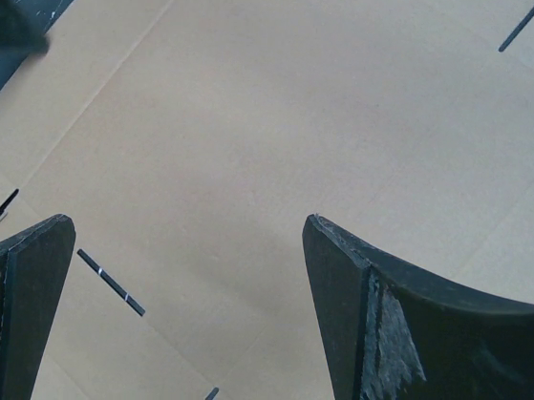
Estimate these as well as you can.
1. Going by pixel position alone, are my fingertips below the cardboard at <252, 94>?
Yes.
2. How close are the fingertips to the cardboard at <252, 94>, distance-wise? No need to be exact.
About 14 cm.
